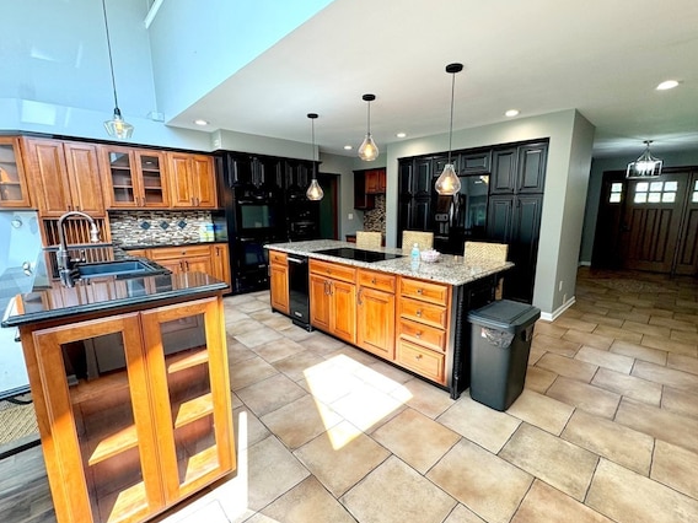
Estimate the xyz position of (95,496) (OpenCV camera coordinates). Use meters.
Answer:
(-1.04, 0.97, 1.33)

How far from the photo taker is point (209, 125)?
181 inches

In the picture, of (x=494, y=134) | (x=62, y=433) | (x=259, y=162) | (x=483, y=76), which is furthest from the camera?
(x=259, y=162)

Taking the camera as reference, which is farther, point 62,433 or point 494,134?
point 494,134

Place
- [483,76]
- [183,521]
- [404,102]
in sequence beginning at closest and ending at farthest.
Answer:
[183,521] < [483,76] < [404,102]

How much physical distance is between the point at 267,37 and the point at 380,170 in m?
4.79

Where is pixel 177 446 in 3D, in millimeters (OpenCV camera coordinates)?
(-822, 897, 1546)

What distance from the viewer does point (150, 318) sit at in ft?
4.37

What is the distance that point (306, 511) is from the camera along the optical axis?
1484 millimetres

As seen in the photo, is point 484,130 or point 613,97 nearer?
point 613,97

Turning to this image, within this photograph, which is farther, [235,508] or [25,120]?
[25,120]

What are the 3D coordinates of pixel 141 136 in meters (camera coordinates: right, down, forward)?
(-2.83, -1.72, 4.49)

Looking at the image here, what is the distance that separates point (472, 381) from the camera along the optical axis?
7.53ft

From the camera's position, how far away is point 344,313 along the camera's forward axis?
314 centimetres

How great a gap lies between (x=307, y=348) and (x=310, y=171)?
3.69m

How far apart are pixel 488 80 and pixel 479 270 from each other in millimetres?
1708

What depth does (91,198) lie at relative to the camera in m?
4.21

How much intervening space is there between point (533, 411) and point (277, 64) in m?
3.26

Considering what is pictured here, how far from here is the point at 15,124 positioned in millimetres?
3694

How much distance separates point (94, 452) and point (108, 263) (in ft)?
5.66

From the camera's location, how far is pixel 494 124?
4.10 meters

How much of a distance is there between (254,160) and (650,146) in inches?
279

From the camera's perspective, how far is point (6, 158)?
380 cm
